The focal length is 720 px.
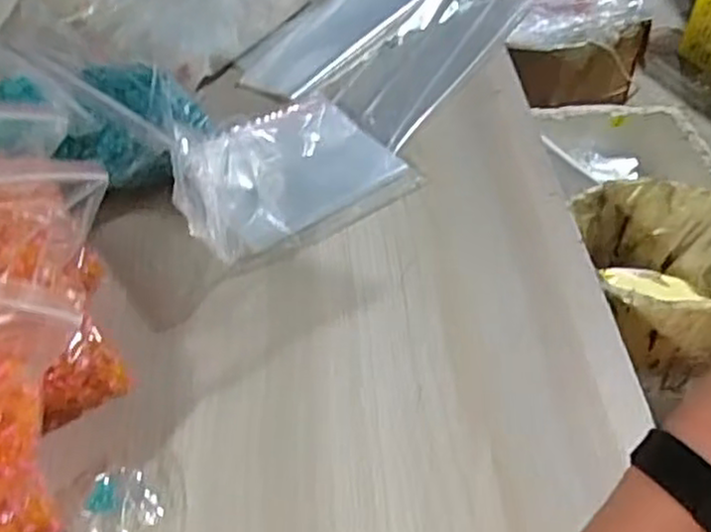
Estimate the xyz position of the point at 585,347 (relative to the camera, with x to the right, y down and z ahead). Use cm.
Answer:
(16.2, 5.7, 52.0)

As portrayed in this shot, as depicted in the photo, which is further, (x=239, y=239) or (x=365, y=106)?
(x=365, y=106)

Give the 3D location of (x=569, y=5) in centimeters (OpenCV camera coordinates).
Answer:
(47.3, -57.7, 161.7)

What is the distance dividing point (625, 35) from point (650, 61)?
384 mm

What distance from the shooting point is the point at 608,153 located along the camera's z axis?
54.93 inches

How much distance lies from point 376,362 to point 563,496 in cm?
14.8

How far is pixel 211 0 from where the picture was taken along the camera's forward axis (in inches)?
26.41

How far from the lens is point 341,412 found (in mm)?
482

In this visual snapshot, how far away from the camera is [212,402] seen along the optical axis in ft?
1.574

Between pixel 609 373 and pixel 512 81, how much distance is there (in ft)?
1.099

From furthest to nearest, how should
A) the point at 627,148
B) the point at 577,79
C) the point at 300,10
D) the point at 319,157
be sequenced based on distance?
the point at 577,79 → the point at 627,148 → the point at 300,10 → the point at 319,157

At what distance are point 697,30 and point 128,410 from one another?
183.6cm

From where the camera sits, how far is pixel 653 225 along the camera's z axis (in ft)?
2.275

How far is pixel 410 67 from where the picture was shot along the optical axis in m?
0.728

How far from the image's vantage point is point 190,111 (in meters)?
0.601

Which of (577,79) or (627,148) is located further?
(577,79)

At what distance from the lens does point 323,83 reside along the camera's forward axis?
0.691 m

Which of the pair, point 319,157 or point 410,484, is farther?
point 319,157

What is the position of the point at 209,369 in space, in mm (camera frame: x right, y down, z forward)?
(-101, 71, 498)

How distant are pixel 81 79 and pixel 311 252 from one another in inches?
8.33

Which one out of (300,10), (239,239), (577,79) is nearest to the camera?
(239,239)

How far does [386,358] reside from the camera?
20.25 inches

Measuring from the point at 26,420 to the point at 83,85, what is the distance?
239mm
